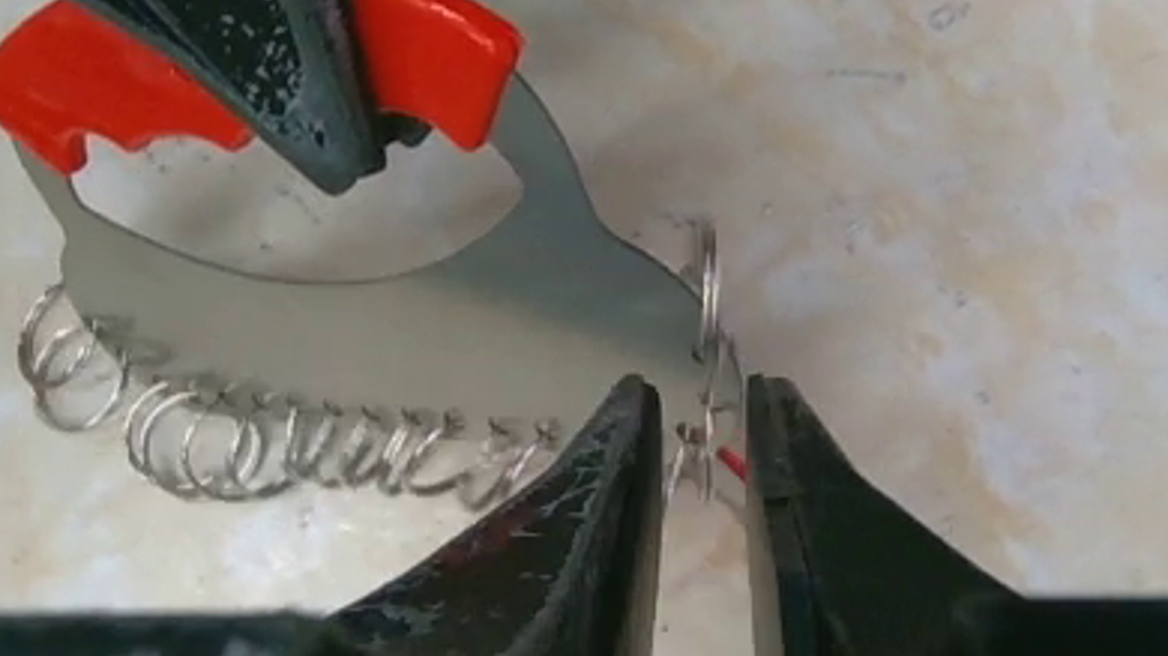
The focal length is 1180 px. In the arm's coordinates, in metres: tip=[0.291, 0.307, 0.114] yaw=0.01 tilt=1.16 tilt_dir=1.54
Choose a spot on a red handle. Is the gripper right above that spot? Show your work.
Red handle: at (64, 79)
Going straight down, the gripper lands at: (679, 470)
Error right in the picture ≈ -0.102 m
Error up in the picture ≈ 0.056 m
Picture right, in the arm's axes = (cos(yaw), sin(yaw)) = (cos(0.01), sin(0.01)) = (1.000, 0.010)
Picture up, in the arm's axes = (-sin(yaw), cos(yaw)) = (-0.010, 1.000)
Move = error right × picture right + error up × picture up = -0.102 × (1.000, 0.010) + 0.056 × (-0.010, 1.000) = (-0.103, 0.055) m
Target = tip + move = (0.291, 0.307) + (-0.103, 0.055) = (0.188, 0.362) m
Distance to move = √((-0.103)² + 0.055²) = 0.117 m
Lined up (within 0.02 m)? 0.117 ≥ 0.02, so no
